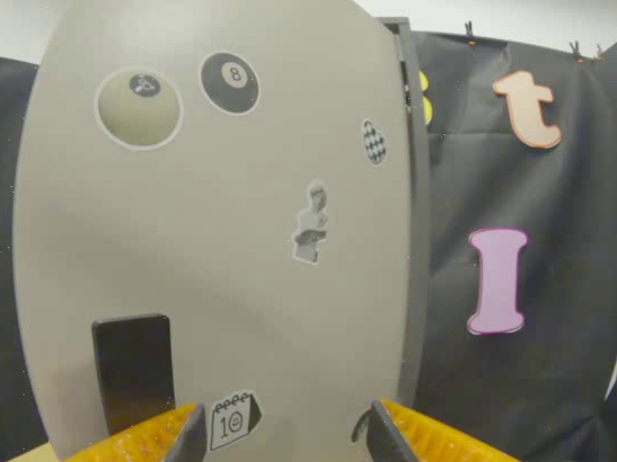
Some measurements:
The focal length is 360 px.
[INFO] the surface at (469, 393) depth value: 81 cm
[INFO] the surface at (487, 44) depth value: 89 cm
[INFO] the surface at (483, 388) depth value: 81 cm
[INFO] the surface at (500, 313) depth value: 81 cm
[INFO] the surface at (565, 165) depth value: 79 cm
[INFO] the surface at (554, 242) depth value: 79 cm
